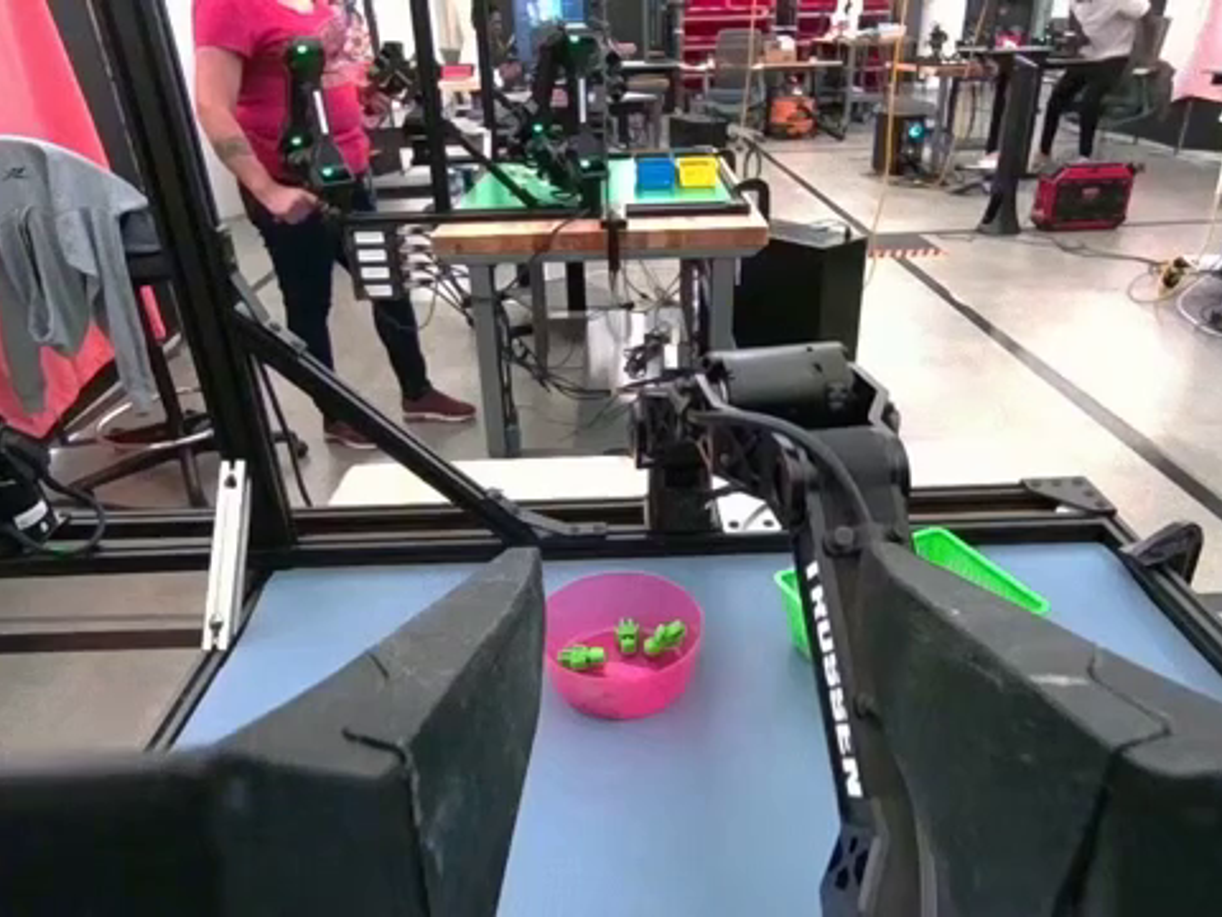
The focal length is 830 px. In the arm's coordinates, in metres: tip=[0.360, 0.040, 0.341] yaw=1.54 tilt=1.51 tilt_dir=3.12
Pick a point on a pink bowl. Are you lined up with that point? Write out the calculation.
Pink bowl: at (619, 691)
Spot straight below the gripper: below the image
Error right in the image ≈ -0.024 m
Error up in the image ≈ 0.333 m
Image right, in the arm's axes = (cos(yaw), sin(yaw)) = (cos(1.54), sin(1.54)) = (0.031, 1.000)
Image up, in the arm's axes = (-sin(yaw), cos(yaw)) = (-1.000, 0.031)
Move = error right * image right + error up * image up = -0.024 * (0.031, 1.000) + 0.333 * (-1.000, 0.031) = (-0.334, -0.014) m
Target = tip + move = (0.360, 0.040) + (-0.334, -0.014) = (0.026, 0.026) m
Length of the move = sqrt((-0.334)^2 + (-0.014)^2) = 0.334 m
Lined up (within 0.02 m)? 0.334 >= 0.02, so no
